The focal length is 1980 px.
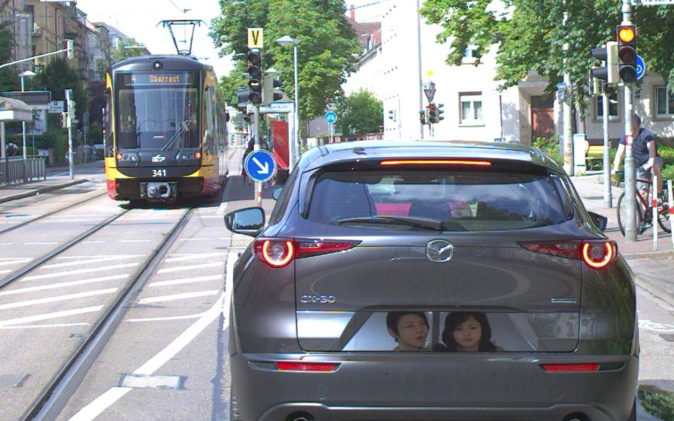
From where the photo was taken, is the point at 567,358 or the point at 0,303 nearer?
the point at 567,358

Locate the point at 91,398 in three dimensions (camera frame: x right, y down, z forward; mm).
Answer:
(-1439, 1094, 11691)

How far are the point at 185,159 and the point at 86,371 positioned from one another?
31.4 m

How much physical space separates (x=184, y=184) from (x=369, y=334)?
1421 inches

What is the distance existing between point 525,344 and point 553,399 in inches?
9.9

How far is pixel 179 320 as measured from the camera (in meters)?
16.7

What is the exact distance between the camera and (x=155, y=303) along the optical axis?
60.3 ft

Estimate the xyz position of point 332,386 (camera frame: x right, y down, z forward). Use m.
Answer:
(-0.02, 0.71, 8.13)

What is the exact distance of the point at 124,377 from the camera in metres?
12.7

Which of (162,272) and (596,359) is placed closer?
(596,359)

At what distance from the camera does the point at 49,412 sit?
11.3m

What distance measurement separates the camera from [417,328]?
828 centimetres

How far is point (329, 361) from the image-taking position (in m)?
8.16

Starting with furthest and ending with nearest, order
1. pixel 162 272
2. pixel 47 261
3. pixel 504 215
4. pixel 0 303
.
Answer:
pixel 47 261 → pixel 162 272 → pixel 0 303 → pixel 504 215

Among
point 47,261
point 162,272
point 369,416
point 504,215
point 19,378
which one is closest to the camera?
point 369,416

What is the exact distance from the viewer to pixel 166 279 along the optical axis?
2147cm

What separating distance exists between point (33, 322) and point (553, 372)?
9255 mm

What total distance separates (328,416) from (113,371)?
5142mm

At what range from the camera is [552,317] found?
8158 mm

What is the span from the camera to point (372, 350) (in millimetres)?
8149

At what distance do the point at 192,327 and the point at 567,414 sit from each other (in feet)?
27.3

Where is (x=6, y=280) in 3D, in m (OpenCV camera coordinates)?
(-3.64, 0.76, 21.95)

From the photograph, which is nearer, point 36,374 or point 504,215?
point 504,215
